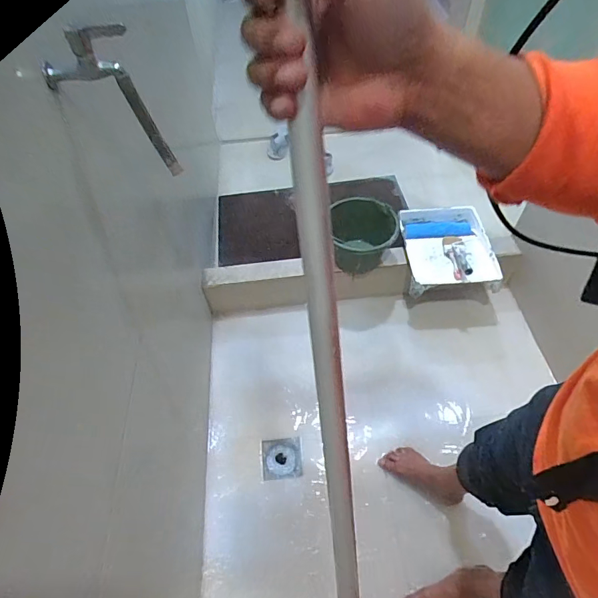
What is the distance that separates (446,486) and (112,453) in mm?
965

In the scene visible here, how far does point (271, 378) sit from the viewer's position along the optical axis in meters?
1.43

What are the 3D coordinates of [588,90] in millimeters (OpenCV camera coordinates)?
(201, -144, 290)

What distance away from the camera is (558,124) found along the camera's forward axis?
286 mm

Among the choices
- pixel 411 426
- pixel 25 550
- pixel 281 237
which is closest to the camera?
pixel 25 550

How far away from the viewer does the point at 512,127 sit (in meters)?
0.30

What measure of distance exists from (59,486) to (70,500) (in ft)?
0.16

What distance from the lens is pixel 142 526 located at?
1206 millimetres

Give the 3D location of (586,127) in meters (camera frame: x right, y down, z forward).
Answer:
(0.198, -0.118, 0.290)

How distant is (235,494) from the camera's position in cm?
124.0

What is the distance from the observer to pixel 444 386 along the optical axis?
4.711ft

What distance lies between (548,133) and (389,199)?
5.895ft

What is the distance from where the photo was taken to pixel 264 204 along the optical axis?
6.658ft

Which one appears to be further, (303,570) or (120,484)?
(120,484)

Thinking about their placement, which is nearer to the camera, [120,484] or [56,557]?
[56,557]

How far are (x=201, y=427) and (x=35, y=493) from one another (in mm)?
493

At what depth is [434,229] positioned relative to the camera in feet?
5.30

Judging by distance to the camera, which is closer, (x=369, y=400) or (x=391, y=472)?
(x=391, y=472)

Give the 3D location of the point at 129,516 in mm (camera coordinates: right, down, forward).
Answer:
(-483, 620, 1199)

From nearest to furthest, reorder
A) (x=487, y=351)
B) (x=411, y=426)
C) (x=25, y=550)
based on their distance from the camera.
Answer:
(x=25, y=550) < (x=411, y=426) < (x=487, y=351)

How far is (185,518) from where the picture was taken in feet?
4.20

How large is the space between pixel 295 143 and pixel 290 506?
3.763 ft

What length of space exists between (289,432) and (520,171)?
116.2 centimetres
